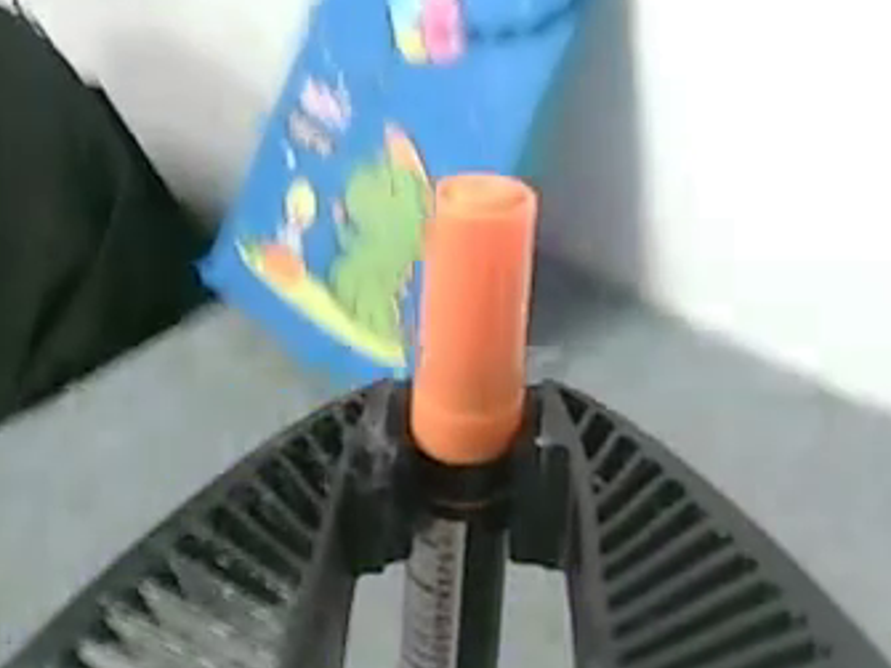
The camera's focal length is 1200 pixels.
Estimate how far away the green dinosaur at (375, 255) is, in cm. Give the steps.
True span ≈ 9.0 cm
Edges: (362, 329), (393, 162)
Span in the image = √((393 − 362)² + (329 − 162)²) = 170 px
Distance = focal length × true span / span in the image = 1200 × 9.0 / 170 = 63.5 cm
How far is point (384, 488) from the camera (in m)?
0.113
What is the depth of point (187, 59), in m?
1.034
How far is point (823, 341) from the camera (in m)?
0.598
